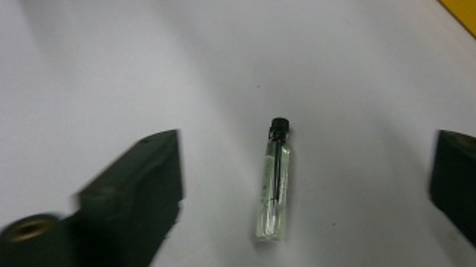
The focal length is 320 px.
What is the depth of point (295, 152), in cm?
14.4
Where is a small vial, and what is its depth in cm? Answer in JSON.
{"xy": [272, 212], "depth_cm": 13.1}
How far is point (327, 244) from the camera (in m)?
0.127
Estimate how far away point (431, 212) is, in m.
0.136
